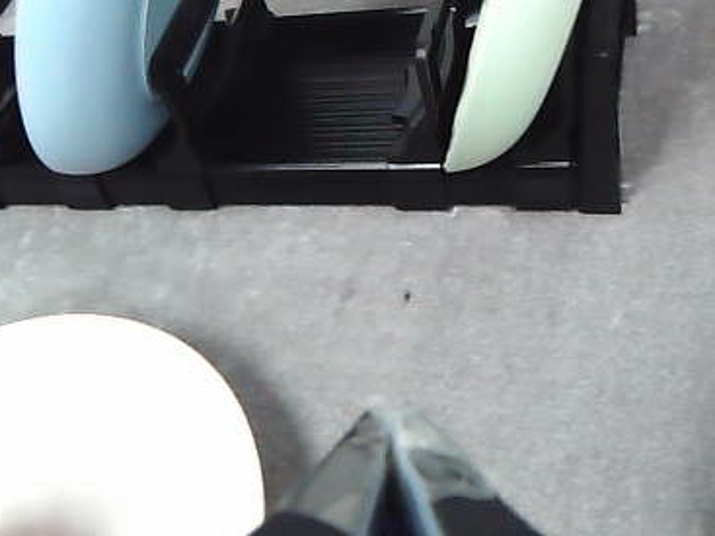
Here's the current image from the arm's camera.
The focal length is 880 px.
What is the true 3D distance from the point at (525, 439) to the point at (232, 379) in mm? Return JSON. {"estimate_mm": 115}
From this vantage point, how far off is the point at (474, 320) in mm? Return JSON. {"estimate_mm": 324}
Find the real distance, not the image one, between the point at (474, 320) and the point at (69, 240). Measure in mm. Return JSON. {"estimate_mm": 200}
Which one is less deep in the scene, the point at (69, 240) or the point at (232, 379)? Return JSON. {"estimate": "point at (232, 379)"}
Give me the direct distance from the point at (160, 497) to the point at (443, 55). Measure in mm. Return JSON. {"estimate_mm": 199}
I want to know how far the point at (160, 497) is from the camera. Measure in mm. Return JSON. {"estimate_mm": 315}
